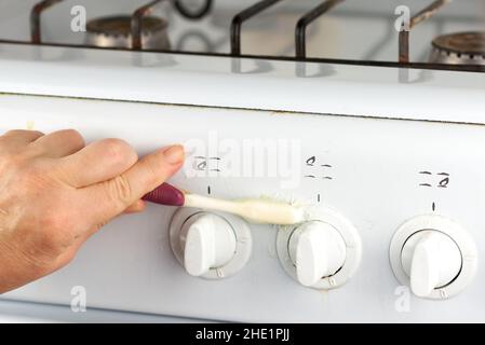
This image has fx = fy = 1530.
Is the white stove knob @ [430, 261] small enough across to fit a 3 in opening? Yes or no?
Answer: Yes.
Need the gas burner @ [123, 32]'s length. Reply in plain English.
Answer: Physically, the gas burner @ [123, 32] is about 2.9 in in length.
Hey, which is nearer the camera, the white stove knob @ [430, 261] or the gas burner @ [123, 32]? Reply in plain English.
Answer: Checking the white stove knob @ [430, 261] against the gas burner @ [123, 32], the one with less depth is the white stove knob.
